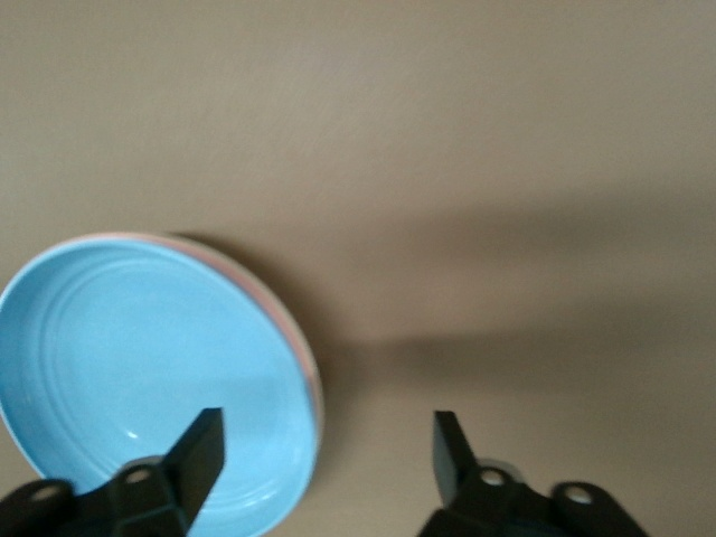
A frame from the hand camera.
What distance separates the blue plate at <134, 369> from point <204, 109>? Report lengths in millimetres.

about 160mm

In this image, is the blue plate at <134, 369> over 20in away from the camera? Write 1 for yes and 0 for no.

0

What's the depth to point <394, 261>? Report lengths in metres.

about 0.241m

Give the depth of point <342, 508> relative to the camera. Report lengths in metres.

about 0.283m

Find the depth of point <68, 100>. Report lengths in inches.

about 9.7in

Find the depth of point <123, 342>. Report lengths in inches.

about 10.1in

